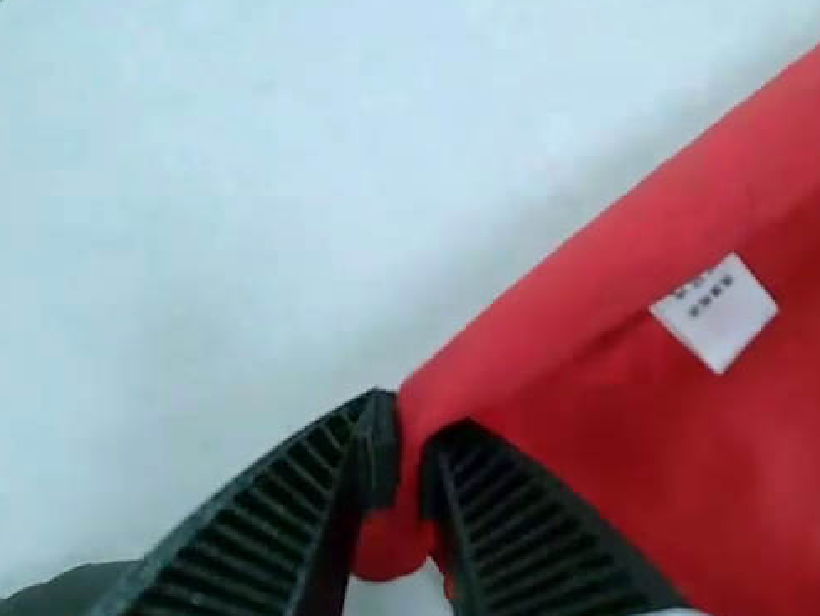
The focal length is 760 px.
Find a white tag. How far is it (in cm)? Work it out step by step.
Position in the image: (720, 311)
Edges: (683, 342), (752, 274)
Size in pixels = sqrt((752 - 683)^2 + (342 - 274)^2) = 97 px
True size ≈ 1.9 cm
Depth = focal length * true size / size in pixels = 760 * 1.9 / 97 = 14.9 cm
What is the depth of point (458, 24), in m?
0.189
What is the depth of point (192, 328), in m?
0.205
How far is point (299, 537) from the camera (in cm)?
9.6
